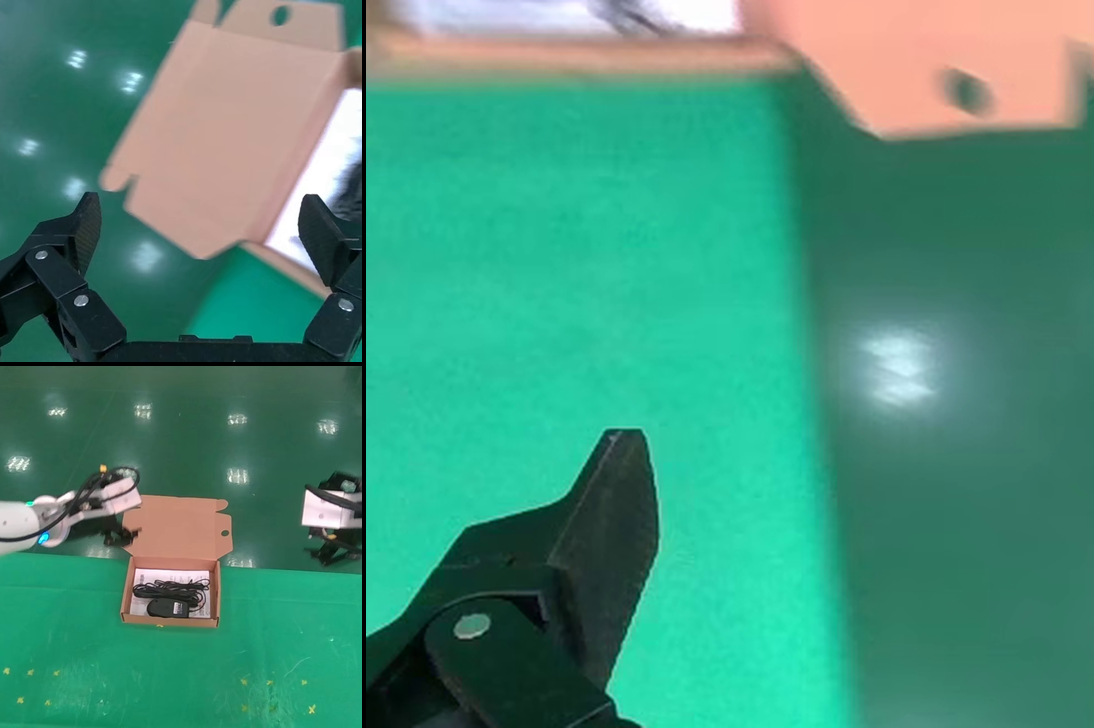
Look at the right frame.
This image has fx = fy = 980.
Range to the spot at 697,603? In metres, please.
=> 0.484
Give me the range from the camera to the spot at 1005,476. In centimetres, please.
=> 57.4
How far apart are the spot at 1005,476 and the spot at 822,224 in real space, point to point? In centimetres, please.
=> 19.3
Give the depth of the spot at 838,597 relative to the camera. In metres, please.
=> 0.523
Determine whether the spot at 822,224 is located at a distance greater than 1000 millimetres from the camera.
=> no
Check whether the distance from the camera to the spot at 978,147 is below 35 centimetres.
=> no
